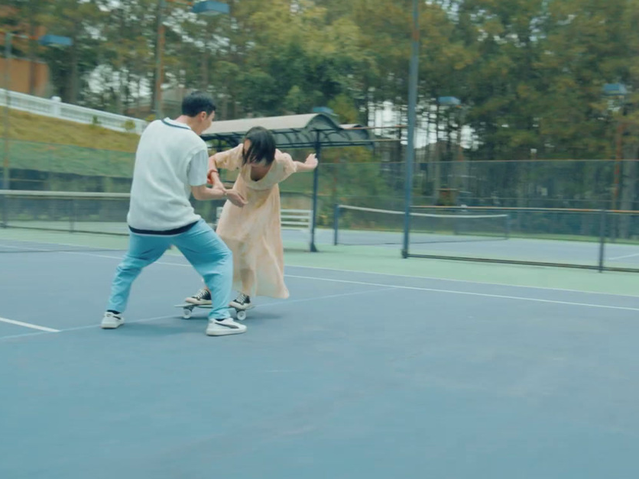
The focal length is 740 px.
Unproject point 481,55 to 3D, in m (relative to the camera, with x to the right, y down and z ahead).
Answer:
(7.81, -8.89, 35.32)

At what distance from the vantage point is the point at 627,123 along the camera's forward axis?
30.2m

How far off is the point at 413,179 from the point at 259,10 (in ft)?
61.2

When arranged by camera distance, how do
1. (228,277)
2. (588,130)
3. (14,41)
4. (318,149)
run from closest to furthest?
(228,277) < (318,149) < (14,41) < (588,130)

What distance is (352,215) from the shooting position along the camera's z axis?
884 inches

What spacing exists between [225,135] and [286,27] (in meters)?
23.7

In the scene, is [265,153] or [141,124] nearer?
[265,153]

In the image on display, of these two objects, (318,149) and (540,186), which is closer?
(318,149)

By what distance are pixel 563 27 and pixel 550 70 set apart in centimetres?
197

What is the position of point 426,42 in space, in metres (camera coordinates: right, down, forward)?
(4.97, -9.10, 33.88)

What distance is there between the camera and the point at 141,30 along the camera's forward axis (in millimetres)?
35524

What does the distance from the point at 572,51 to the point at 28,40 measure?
73.9 ft

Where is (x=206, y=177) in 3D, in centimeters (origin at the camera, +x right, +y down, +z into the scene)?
(-75, -41, 497)

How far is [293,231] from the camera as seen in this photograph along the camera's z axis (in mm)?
22805

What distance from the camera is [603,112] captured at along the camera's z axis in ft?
104

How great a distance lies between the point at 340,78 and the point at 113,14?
41.8ft

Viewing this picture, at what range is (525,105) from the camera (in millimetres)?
34319

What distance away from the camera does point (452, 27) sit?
116 ft

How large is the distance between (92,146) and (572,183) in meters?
16.1

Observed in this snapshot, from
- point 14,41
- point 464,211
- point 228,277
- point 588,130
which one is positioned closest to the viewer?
point 228,277

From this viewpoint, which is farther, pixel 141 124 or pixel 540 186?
pixel 141 124

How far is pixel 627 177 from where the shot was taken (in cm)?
2190

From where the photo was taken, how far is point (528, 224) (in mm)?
20580
